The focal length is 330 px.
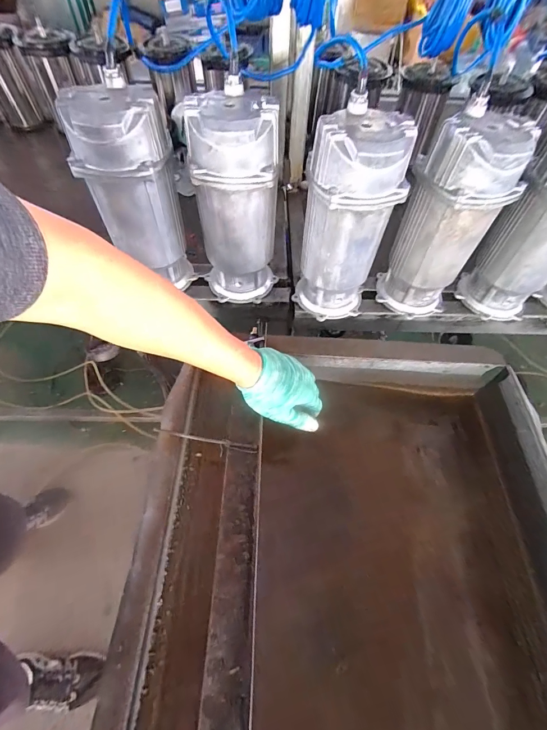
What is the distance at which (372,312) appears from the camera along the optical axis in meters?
0.651

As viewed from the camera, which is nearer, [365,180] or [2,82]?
[365,180]

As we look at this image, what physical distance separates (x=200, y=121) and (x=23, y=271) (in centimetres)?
31.8

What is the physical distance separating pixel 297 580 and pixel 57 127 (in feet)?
4.617

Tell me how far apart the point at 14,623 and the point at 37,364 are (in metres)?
0.992

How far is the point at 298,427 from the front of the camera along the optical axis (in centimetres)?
47.7

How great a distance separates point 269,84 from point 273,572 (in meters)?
0.906

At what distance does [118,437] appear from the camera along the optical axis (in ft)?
4.408

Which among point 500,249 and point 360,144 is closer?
point 360,144

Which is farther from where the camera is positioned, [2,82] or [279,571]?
[2,82]

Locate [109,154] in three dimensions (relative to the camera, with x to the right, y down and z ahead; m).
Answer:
(-0.211, -0.270, 0.429)

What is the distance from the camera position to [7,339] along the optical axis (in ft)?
5.115

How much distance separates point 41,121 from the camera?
1018 millimetres

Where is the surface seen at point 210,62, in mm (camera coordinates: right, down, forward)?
(-159, -759, 841)

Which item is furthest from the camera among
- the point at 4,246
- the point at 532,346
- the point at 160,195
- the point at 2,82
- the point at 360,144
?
the point at 532,346

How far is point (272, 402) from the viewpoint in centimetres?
46.0

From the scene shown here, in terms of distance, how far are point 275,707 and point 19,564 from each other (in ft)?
3.535

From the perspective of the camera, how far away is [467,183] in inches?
17.23

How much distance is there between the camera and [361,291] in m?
0.666

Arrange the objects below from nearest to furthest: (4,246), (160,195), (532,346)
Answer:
(4,246), (160,195), (532,346)

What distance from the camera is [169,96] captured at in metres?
0.966

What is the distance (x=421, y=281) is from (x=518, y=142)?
0.712 ft

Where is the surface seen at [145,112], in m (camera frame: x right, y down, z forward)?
(-0.161, -0.316, 0.419)
